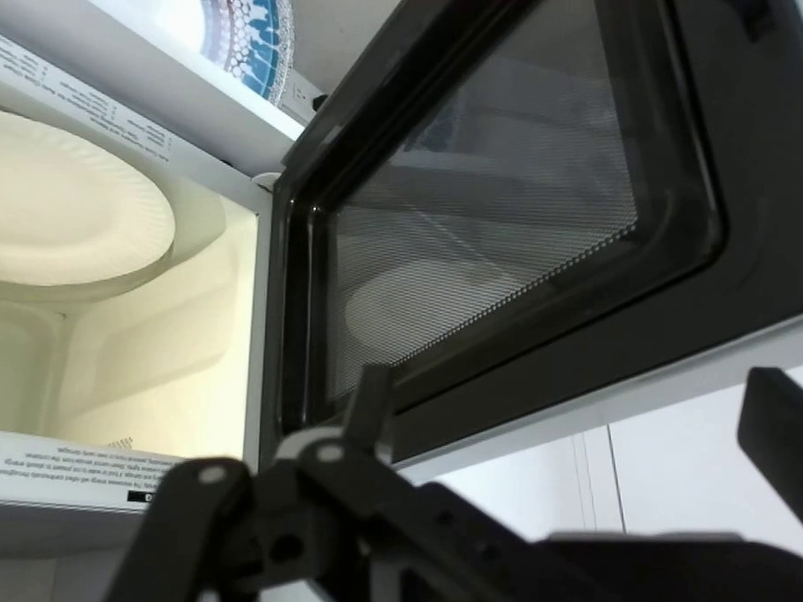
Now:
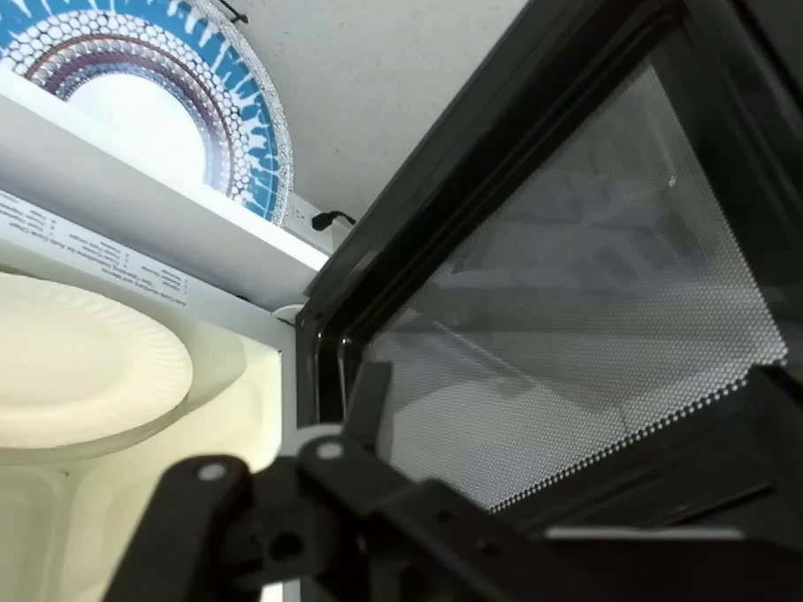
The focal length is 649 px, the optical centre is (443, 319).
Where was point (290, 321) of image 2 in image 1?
[268, 187]
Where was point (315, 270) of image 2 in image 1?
[292, 140]
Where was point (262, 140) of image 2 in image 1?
[263, 12]
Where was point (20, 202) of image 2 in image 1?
[14, 46]
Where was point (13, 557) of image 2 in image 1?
[15, 382]
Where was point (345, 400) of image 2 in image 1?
[310, 263]
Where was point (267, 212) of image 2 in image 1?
[265, 87]
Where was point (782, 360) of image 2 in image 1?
[631, 226]
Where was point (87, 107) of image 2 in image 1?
out of view
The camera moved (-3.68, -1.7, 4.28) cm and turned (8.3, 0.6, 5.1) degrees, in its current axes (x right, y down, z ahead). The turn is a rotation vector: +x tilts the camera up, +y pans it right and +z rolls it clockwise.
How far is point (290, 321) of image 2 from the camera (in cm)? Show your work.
In image 1: (268, 187)
Lens distortion: small
Without the rotation = (268, 187) rotated by (-8.3, -0.6, -5.1) degrees = (257, 298)
Shift in x = 257 - 290 = -33 px
Pixels from centre = 257 - 443 = -186 px
Depth = (focal length * move right - pixels from centre * move ahead) / shift = (649 * (-3.68) - (-186) * 4.28) / (-33) = (-2388.32 - (-796.08)) / (-33) = -1592.24 / (-33) = 48.2 cm
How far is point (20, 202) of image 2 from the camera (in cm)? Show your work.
In image 1: (14, 46)
Lens distortion: small
Without the rotation = (14, 46) rotated by (-8.3, -0.6, -5.1) degrees = (6, 187)
Shift in y = 187 - 202 = -15 px
Pixels from centre = 187 - 319 = -132 px
Depth = (focal length * move down - pixels from centre * move ahead) / shift = (649 * (-1.7) - (-132) * 4.28) / (-15) = (-1103.3 - (-564.96)) / (-15) = -538.34 / (-15) = 35.9 cm
